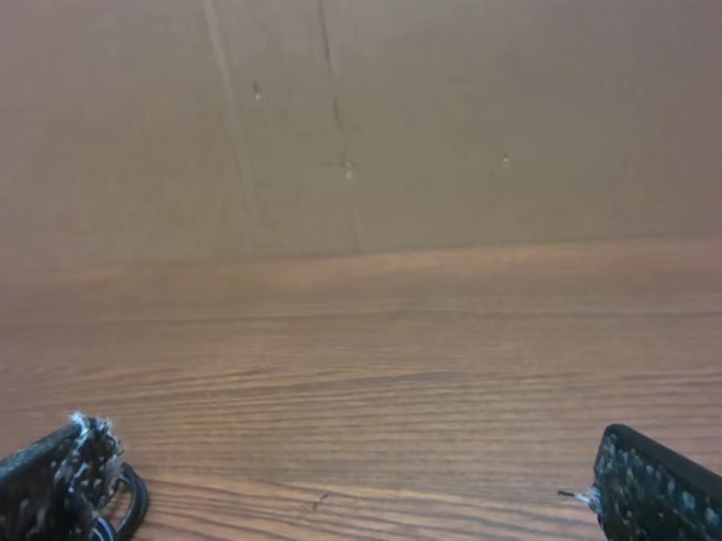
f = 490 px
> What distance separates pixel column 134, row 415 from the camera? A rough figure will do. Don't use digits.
Forty-two centimetres
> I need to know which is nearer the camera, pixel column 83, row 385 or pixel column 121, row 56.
Pixel column 83, row 385
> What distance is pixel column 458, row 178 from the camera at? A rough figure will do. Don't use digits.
Fifty-nine centimetres
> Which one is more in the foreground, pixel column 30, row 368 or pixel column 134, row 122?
Pixel column 30, row 368
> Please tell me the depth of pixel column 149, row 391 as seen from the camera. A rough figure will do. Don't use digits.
Forty-five centimetres
